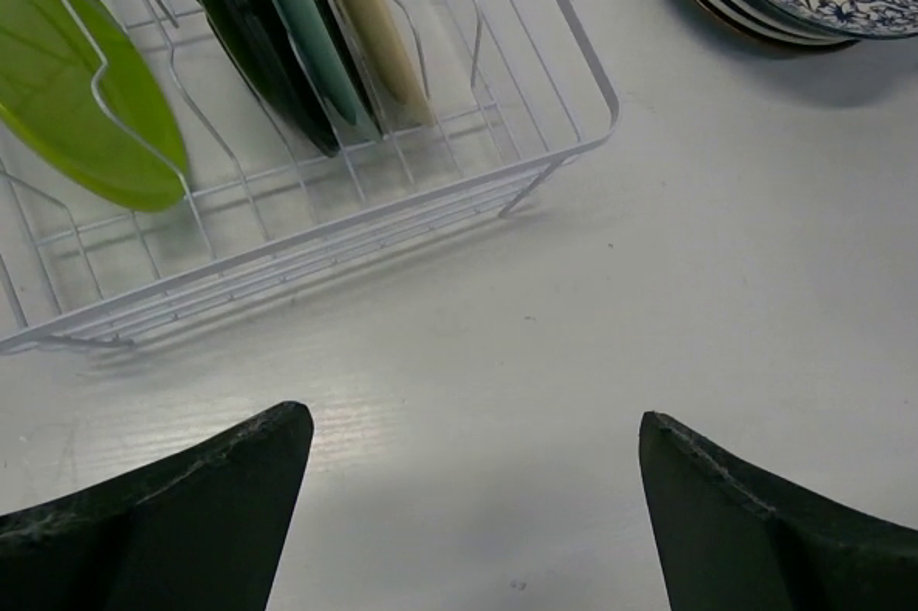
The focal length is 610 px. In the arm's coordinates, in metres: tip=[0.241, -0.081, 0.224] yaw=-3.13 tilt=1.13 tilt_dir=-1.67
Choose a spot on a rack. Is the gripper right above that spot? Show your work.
Rack: pixel (98, 274)
Where the gripper would land: (404, 466)
Error right in the image ≈ -0.174 m
Error up in the image ≈ 0.101 m
Image right, in the arm's axes = (cos(yaw), sin(yaw)) = (cos(-3.13), sin(-3.13)) = (-1.000, -0.012)
Image up, in the arm's axes = (-sin(yaw), cos(yaw)) = (0.012, -1.000)
Move = error right × image right + error up × image up = -0.174 × (-1.000, -0.012) + 0.101 × (0.012, -1.000) = (0.175, -0.099) m
Target = tip + move = (0.241, -0.081) + (0.175, -0.099) = (0.416, -0.180) m
Length of the move = √(0.175² + (-0.099)²) = 0.201 m
Lined up (within 0.02 m)? 0.201 ≥ 0.02, so no
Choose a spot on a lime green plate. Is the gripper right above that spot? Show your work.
Lime green plate: pixel (50, 62)
Where the gripper would land: (404, 466)
Error right in the image ≈ -0.168 m
Error up in the image ≈ 0.165 m
Image right, in the arm's axes = (cos(yaw), sin(yaw)) = (cos(-3.13), sin(-3.13)) = (-1.000, -0.012)
Image up, in the arm's axes = (-sin(yaw), cos(yaw)) = (0.012, -1.000)
Move = error right × image right + error up × image up = -0.168 × (-1.000, -0.012) + 0.165 × (0.012, -1.000) = (0.170, -0.163) m
Target = tip + move = (0.241, -0.081) + (0.170, -0.163) = (0.411, -0.244) m
Length of the move = √(0.170² + (-0.163)²) = 0.236 m
Lined up (within 0.02 m)? 0.236 ≥ 0.02, so no
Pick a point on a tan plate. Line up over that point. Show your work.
Tan plate: pixel (373, 23)
Where the gripper would land: (404, 466)
Error right in the image ≈ -0.032 m
Error up in the image ≈ 0.196 m
Image right, in the arm's axes = (cos(yaw), sin(yaw)) = (cos(-3.13), sin(-3.13)) = (-1.000, -0.012)
Image up, in the arm's axes = (-sin(yaw), cos(yaw)) = (0.012, -1.000)
Move = error right × image right + error up × image up = -0.032 × (-1.000, -0.012) + 0.196 × (0.012, -1.000) = (0.034, -0.196) m
Target = tip + move = (0.241, -0.081) + (0.034, -0.196) = (0.275, -0.277) m
Length of the move = √(0.034² + (-0.196)²) = 0.199 m
Lined up before moving (within 0.02 m)? 0.199 ≥ 0.02, so no
